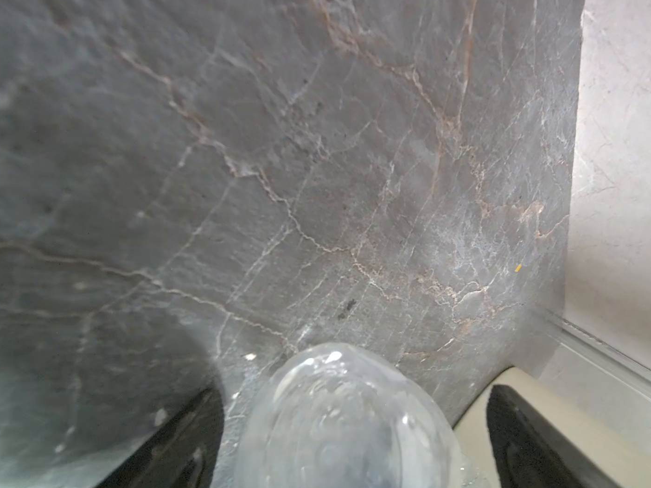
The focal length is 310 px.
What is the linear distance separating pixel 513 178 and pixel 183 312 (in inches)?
6.54

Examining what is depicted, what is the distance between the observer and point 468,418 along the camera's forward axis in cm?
29.6

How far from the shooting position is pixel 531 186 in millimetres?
177

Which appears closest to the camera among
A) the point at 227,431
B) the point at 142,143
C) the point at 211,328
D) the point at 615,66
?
the point at 142,143

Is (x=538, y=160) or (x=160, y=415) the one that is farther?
(x=538, y=160)

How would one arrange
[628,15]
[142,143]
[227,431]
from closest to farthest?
[142,143] → [227,431] → [628,15]

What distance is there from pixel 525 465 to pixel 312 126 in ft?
0.306

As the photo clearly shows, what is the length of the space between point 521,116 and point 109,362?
0.177m

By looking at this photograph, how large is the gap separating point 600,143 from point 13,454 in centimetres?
32.9

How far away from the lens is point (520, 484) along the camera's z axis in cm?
7.6

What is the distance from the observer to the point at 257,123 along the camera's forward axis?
2.88 inches

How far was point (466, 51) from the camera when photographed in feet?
0.330

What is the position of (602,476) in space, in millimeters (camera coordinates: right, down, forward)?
(56, 44, 60)

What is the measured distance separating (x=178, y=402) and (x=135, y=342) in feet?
0.083

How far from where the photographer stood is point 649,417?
18.67 inches

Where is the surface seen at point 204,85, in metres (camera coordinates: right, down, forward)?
(-0.024, -0.030, 0.064)

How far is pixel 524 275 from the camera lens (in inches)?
9.47

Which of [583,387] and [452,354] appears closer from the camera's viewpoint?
[452,354]

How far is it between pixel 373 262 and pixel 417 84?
0.198ft

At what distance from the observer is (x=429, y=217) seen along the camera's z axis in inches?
5.06

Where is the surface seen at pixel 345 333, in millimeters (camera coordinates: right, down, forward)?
(9, 34, 128)

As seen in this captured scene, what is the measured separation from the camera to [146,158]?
2.55 inches

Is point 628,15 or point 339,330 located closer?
point 339,330
